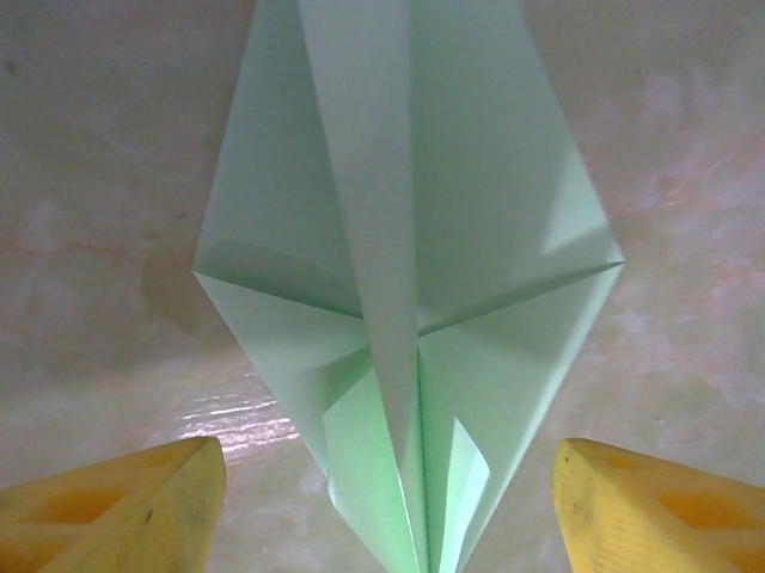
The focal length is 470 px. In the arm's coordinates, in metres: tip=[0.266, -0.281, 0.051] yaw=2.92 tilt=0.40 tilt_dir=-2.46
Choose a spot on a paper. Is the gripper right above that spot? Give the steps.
Paper: at (408, 262)
Spot straight below the gripper: (365, 387)
Offset right in the picture: about 0.013 m
Offset up in the picture: about 0.030 m
Picture right, in the arm's axes = (cos(yaw), sin(yaw)) = (cos(2.92), sin(2.92)) = (-0.976, 0.220)
Picture up, in the arm's axes = (-sin(yaw), cos(yaw)) = (-0.220, -0.976)
Move = offset right * picture right + offset up * picture up = 0.013 * (-0.976, 0.220) + 0.030 * (-0.220, -0.976) = (-0.019, -0.026) m
Target = tip + move = (0.266, -0.281) + (-0.019, -0.026) = (0.247, -0.307) m
Distance to move = sqrt((-0.019)^2 + (-0.026)^2) = 0.032 m
Lined up (within 0.02 m)? 0.032 >= 0.02, so no
